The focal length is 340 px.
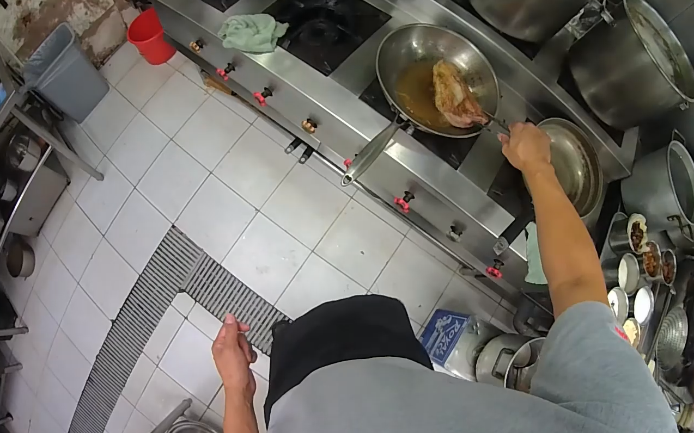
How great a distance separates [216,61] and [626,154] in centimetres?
135.9

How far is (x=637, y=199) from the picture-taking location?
738mm

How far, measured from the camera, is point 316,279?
148.1 centimetres

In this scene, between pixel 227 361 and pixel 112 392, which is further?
pixel 112 392

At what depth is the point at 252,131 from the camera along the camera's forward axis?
5.006 ft

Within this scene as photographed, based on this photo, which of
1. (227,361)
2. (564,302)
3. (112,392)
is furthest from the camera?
(112,392)

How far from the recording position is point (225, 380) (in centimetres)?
46.1

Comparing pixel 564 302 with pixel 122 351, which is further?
pixel 122 351

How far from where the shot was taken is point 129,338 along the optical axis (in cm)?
129.9

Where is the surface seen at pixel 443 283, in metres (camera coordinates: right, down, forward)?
(0.453, 0.318, 1.517)

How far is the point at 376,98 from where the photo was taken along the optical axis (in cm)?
79.7

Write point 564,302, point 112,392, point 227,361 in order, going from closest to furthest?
point 564,302 < point 227,361 < point 112,392

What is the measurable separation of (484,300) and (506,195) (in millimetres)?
936

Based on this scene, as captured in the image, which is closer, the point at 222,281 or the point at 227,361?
the point at 227,361

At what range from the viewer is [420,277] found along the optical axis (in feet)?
4.93

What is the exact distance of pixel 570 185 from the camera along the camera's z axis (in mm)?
803

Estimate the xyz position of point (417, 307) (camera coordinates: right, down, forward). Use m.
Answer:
(0.316, 0.417, 1.468)

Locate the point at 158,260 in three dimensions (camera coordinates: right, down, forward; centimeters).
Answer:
(-89.7, 20.5, 139.8)

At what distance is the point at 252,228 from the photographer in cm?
146.9

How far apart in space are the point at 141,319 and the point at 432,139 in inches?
58.53

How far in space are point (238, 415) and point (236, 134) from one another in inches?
52.82

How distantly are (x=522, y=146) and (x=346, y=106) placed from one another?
1.484 feet

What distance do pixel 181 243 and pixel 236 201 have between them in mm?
331
